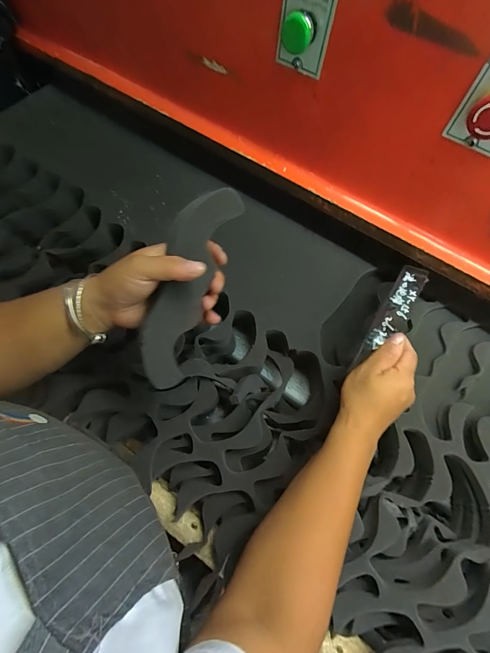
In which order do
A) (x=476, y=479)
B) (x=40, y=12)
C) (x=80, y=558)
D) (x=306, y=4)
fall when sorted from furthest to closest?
(x=40, y=12), (x=476, y=479), (x=306, y=4), (x=80, y=558)

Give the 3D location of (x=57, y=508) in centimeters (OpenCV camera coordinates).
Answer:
(-12.7, 12.3, 22.1)

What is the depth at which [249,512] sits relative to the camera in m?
0.392

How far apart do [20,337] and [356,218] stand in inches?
17.66

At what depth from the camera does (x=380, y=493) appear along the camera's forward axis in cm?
37.7

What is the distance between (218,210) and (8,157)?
18.47 inches

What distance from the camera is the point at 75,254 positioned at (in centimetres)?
49.8

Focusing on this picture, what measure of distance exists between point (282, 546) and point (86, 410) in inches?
10.63

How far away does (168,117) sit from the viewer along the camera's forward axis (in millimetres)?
541

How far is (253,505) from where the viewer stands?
0.394 meters

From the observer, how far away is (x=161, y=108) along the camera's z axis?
0.537 m

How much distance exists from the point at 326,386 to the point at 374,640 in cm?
28.6

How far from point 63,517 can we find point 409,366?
0.347 metres

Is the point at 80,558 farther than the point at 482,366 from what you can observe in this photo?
No

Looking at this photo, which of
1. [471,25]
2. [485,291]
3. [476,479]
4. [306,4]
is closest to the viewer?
[471,25]

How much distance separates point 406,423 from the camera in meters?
0.424

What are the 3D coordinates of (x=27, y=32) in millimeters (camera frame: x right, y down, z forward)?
(-370, -500, 556)

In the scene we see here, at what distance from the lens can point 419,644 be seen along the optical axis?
33.5 cm

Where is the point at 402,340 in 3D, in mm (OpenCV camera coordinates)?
(178, 16, 370)

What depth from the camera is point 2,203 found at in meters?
0.514

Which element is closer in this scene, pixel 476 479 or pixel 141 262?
pixel 141 262

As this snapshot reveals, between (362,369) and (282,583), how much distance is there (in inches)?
8.61
